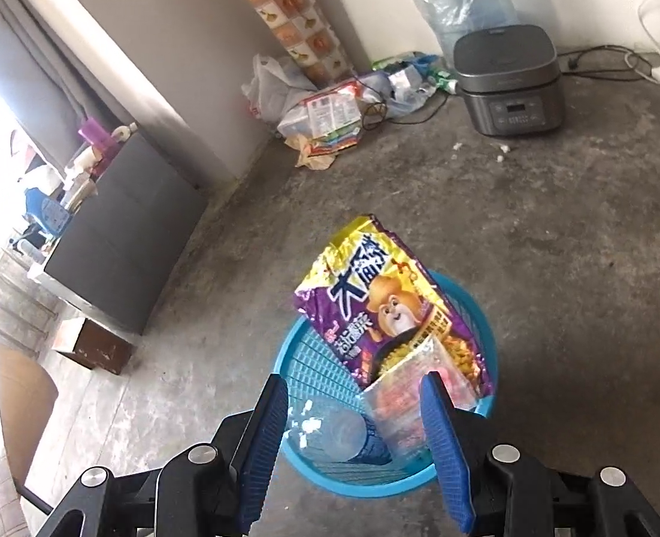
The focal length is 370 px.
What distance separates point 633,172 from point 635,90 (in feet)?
1.137

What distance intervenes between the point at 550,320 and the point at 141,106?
4.478 feet

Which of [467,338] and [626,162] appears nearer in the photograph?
[467,338]

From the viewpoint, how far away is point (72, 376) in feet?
4.089

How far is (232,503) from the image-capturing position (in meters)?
0.064

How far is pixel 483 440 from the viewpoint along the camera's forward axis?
7.7cm

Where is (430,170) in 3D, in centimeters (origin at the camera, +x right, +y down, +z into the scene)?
(22.8, -22.7, 80.2)

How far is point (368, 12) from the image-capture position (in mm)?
1090

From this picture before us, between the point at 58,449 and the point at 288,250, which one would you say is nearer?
the point at 288,250

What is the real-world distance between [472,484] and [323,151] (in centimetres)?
105.7

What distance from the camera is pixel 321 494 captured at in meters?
0.511

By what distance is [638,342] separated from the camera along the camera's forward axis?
382 millimetres

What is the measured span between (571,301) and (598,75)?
73.1 centimetres

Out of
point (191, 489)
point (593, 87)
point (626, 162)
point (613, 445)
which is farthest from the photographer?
point (593, 87)

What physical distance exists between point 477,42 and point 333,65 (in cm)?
64.9

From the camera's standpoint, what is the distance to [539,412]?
417mm

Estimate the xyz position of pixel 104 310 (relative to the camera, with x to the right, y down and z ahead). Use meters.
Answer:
(-0.691, 0.115, 0.966)

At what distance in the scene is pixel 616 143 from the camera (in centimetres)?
57.5

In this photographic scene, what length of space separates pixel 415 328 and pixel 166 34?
1.232m

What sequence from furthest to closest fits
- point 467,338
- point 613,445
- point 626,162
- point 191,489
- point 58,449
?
point 58,449 > point 626,162 > point 613,445 > point 467,338 > point 191,489

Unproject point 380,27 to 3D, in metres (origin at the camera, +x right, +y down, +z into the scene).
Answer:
(0.163, -0.887, 1.129)

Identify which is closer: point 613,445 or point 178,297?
point 613,445

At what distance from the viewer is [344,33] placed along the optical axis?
3.991 feet
